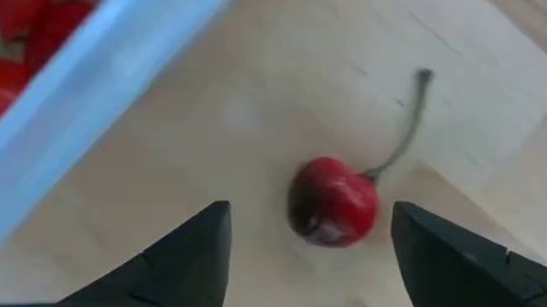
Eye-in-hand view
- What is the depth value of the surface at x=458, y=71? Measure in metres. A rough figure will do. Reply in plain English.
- Somewhere near 0.11 m.
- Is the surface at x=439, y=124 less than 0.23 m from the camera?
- Yes.
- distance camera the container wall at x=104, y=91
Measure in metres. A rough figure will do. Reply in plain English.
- I'd say 0.10 m.
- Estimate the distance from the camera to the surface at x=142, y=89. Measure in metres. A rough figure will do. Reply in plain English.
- Looks like 0.11 m.
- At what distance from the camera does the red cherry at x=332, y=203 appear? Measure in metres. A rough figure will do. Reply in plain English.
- About 0.09 m.
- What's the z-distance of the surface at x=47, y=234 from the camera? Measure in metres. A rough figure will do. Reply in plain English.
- About 0.12 m.
